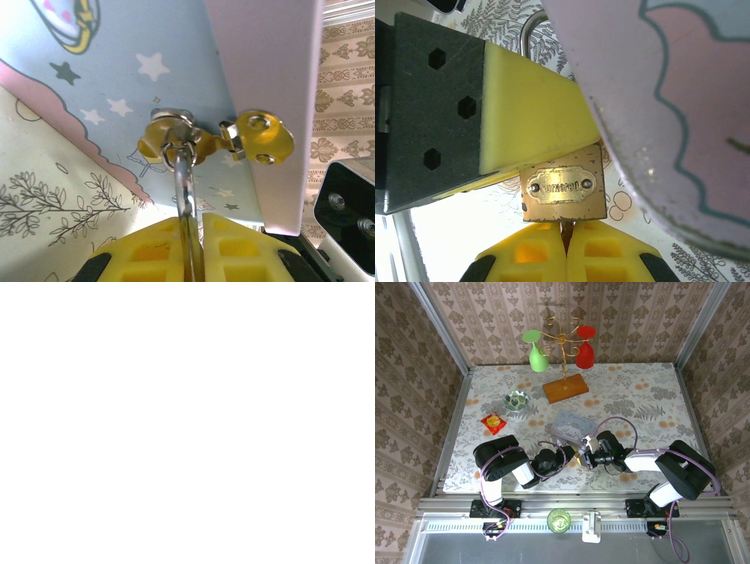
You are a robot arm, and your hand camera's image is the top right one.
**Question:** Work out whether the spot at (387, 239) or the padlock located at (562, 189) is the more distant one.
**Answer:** Looks like the spot at (387, 239).

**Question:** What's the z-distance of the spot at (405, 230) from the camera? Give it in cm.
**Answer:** Approximately 19.9 cm.

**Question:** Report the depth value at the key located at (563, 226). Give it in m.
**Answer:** 0.080 m.

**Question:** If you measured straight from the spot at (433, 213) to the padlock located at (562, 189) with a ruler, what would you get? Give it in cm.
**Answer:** It's about 15.5 cm.

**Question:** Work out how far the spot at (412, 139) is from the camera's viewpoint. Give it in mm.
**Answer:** Roughly 62 mm from the viewpoint.

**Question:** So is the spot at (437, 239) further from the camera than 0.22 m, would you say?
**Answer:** nope

